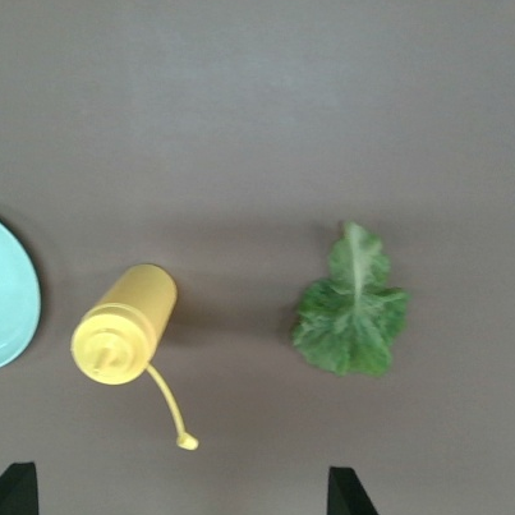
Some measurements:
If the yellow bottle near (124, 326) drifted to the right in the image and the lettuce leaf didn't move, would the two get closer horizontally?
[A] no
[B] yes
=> B
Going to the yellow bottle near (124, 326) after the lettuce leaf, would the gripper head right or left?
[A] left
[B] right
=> A
